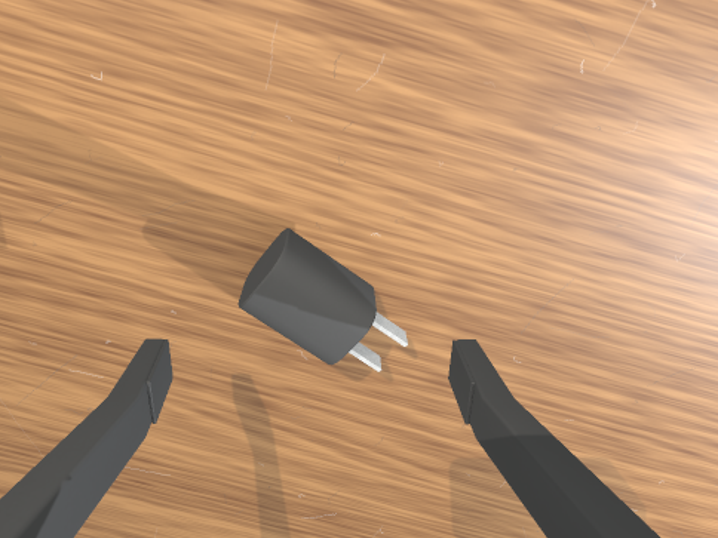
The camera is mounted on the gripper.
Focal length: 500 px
**How far past the fingertips, in the pointing direction, is point column 223, row 477?**
About 42 mm

**Is the plug near column 315, row 301 less than 33 mm away from the gripper tips or not?**
Yes

**Give the up/down error between the gripper's forward axis and point column 223, row 477, measured in the wrist camera view.**
Down by 93 mm

**I'm aiming for point column 223, row 477: left or right from here?**
Left

